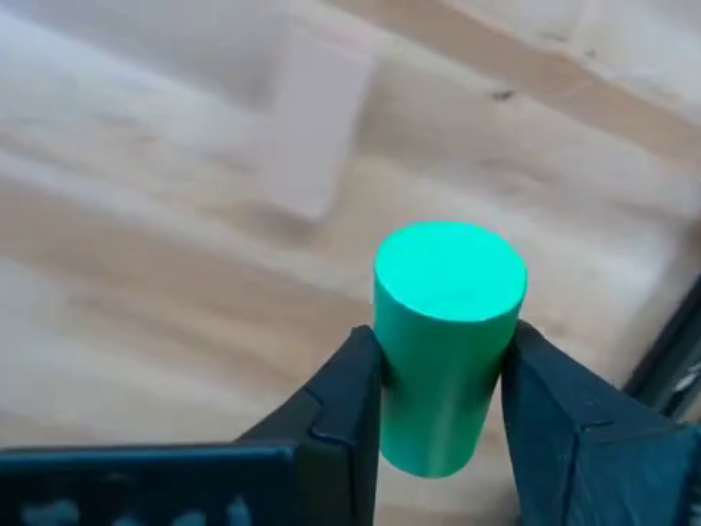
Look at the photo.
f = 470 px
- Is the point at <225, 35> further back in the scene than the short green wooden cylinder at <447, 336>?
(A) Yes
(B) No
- A
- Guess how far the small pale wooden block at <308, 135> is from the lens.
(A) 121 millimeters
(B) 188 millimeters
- B
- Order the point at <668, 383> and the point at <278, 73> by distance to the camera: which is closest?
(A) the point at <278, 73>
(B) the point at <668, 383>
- A
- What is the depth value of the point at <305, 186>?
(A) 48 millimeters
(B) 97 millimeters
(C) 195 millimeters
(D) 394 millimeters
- C
